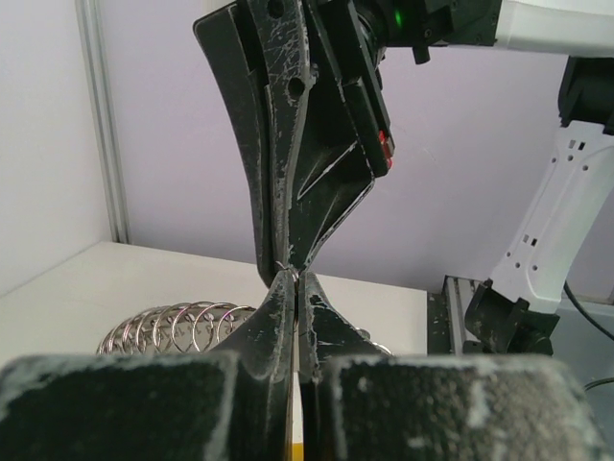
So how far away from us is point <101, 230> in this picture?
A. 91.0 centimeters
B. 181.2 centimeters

A.

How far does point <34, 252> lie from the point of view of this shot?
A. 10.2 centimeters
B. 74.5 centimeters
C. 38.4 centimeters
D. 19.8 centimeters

B.

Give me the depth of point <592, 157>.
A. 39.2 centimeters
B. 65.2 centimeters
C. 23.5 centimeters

A.

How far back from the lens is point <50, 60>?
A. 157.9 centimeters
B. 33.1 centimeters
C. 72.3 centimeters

C.

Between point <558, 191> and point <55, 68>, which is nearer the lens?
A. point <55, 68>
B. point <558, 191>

B.

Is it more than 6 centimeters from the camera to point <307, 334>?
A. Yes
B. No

A.

